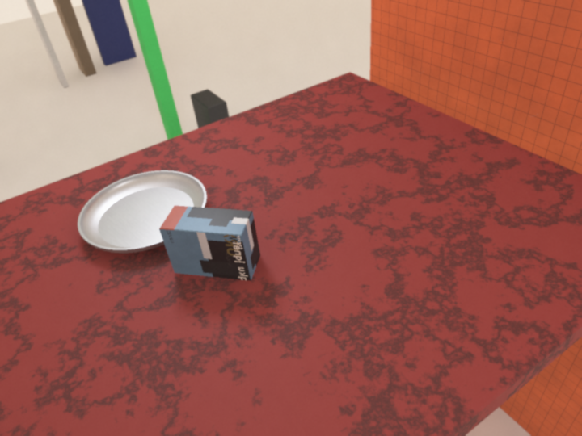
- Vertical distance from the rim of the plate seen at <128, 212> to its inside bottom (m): 0.015
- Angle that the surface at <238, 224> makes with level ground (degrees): 0
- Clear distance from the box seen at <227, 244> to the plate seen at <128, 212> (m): 0.011
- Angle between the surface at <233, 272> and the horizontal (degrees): 90
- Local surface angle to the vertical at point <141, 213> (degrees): 90
